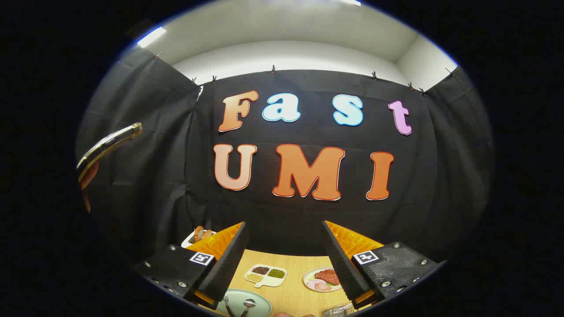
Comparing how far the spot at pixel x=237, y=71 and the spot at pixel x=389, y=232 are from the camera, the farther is the spot at pixel x=237, y=71.
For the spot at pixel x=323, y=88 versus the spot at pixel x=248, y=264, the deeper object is the spot at pixel x=323, y=88.
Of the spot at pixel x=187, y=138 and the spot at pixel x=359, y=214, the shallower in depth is the spot at pixel x=359, y=214.
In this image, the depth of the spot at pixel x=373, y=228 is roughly 65.4 cm.
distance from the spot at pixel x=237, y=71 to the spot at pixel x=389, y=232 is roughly 179.2 cm
